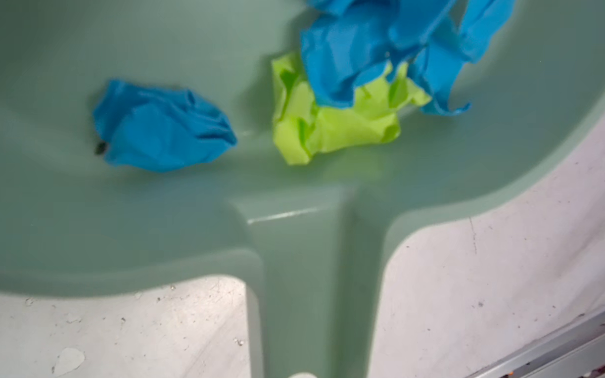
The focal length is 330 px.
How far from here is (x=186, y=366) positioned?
0.159m

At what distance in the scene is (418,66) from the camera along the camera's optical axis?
10.6 centimetres

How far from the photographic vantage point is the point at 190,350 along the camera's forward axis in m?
0.158

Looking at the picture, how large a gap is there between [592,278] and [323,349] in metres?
0.195

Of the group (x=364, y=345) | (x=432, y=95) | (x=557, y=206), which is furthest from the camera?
(x=557, y=206)

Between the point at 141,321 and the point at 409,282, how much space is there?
13.7 cm

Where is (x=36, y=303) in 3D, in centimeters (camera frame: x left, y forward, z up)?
(12.2, 13.7, -4.9)

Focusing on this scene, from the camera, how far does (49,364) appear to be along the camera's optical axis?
0.143m

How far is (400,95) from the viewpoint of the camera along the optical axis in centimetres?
10.7

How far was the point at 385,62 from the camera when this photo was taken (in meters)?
0.102

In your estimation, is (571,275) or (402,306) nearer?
(402,306)

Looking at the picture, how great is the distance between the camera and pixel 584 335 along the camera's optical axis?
215 mm

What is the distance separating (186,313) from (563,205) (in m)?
0.200

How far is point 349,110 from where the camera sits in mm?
104

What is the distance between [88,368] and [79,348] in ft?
0.038

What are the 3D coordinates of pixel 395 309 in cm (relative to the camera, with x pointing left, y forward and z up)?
(-4.9, 17.9, -6.1)

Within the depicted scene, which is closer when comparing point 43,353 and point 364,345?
point 364,345
